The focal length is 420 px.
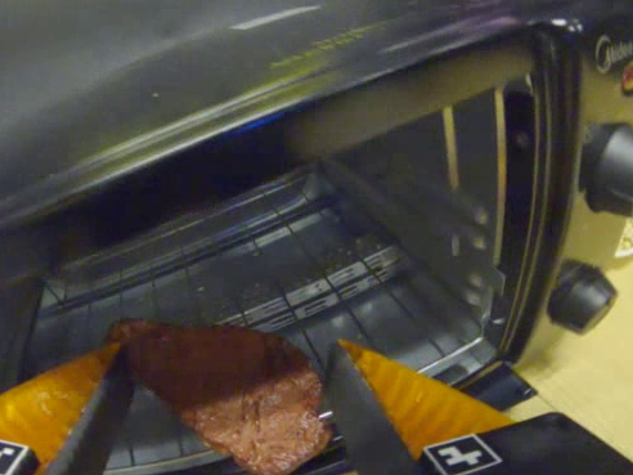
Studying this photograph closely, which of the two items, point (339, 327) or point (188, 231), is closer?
point (339, 327)

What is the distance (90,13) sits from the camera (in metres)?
0.295

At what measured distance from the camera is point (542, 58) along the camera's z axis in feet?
0.291

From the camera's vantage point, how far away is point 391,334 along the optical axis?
0.194 m

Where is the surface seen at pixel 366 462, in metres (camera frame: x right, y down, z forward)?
(0.018, 0.076, 0.104)

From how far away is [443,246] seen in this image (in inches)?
7.60

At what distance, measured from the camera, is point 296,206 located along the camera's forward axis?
303mm

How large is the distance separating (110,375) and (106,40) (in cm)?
35.4

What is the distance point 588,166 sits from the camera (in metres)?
0.102

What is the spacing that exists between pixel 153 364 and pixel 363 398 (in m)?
0.096

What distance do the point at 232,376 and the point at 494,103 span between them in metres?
0.151

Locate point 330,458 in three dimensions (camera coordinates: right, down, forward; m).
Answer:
(0.011, 0.106, 0.150)

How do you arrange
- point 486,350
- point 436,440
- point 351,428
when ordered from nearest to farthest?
point 436,440
point 351,428
point 486,350

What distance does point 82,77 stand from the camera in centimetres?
31.7

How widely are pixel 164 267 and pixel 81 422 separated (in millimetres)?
184

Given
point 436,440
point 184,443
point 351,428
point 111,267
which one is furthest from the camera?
point 111,267

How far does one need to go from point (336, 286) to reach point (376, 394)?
0.113m

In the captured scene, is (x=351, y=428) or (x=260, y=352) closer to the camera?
(x=351, y=428)

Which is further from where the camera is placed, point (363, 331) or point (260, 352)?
point (363, 331)

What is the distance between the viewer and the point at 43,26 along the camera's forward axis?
0.279 metres

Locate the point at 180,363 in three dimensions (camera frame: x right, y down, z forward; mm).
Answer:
(-55, 64, 164)

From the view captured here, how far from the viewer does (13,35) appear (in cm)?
26.9

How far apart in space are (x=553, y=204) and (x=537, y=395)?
12.8 centimetres
